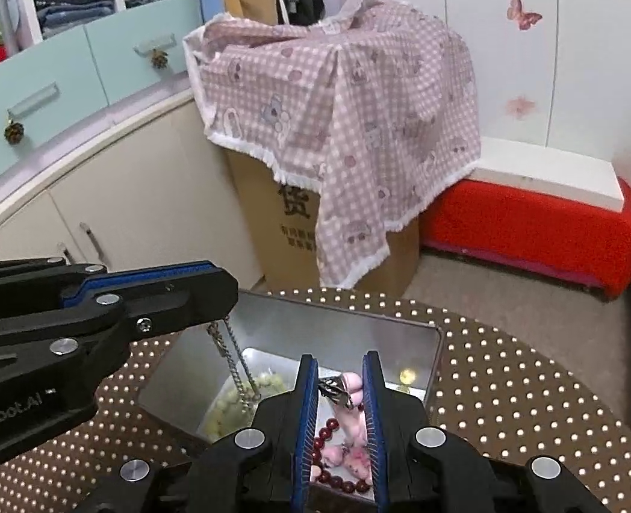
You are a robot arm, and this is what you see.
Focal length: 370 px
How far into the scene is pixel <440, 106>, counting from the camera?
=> 960 mm.
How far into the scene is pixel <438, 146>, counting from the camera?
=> 1027 mm.
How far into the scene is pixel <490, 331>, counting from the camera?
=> 243 mm.
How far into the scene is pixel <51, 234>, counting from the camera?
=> 660 mm.
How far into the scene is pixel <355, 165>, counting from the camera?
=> 734 mm.
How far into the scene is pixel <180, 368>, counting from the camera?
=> 205 mm.
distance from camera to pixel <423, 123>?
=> 904 mm.
